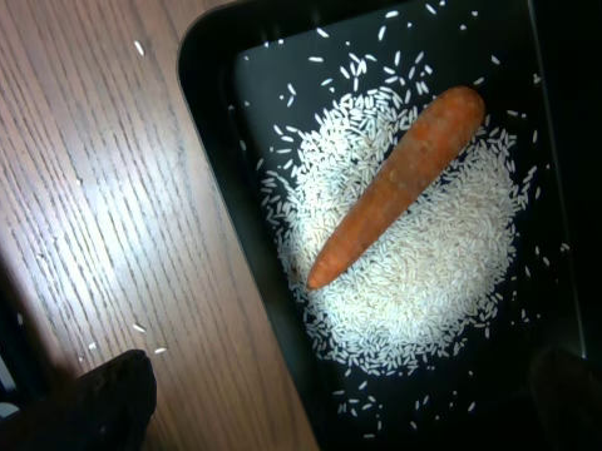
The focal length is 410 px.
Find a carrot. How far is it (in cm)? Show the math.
Position in the image: (444, 127)
Opposite edges: (307, 279), (476, 93)
Apparent size = sqrt((476 - 307)**2 + (279 - 93)**2) = 251 px
Physical size ~ 12.7 cm
Distance from the camera = focal length * physical size / apparent size = 410 * 12.7 / 251 = 20.7 cm
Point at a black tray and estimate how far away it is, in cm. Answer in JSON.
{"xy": [581, 292], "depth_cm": 25.2}
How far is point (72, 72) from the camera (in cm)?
19.6
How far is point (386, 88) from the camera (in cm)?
21.1
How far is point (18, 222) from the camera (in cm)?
21.0
